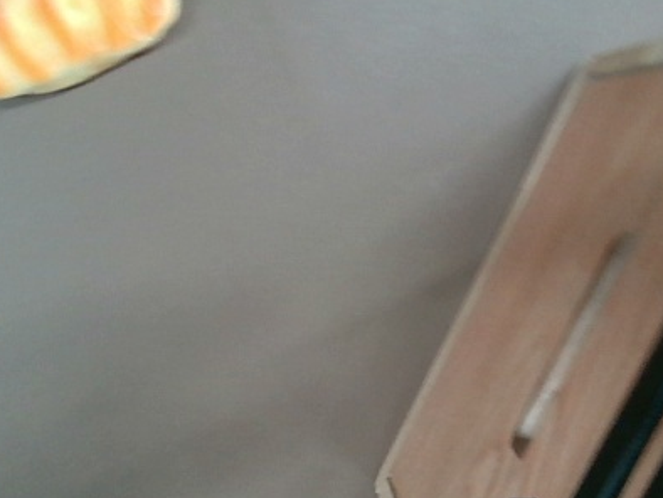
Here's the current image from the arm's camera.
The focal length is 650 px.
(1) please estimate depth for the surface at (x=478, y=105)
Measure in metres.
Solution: Depth: 0.433m.
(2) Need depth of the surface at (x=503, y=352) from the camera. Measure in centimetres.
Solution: Maybe 36.9cm.
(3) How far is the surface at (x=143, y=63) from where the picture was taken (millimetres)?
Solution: Estimated at 409mm.
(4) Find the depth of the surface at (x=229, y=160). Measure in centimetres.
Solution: It's 42.3cm away.
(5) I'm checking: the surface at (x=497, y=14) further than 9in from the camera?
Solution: yes
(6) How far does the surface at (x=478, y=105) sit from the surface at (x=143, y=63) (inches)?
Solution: Looks like 8.5in.
